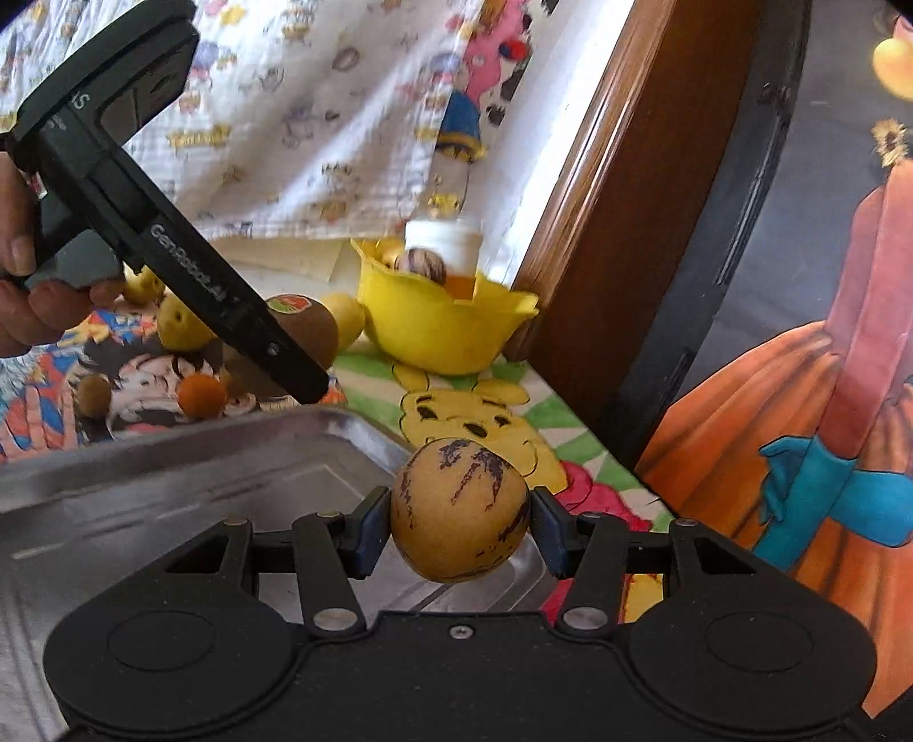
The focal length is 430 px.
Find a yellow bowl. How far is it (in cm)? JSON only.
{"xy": [439, 333], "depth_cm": 39.5}
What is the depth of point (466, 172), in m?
0.501
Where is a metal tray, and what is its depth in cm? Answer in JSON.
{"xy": [112, 500], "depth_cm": 15.7}
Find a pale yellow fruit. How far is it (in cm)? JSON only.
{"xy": [182, 331], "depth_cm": 27.3}
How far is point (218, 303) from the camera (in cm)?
12.0
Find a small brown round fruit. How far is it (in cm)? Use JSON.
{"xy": [457, 503], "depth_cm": 12.1}
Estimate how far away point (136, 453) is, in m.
0.181
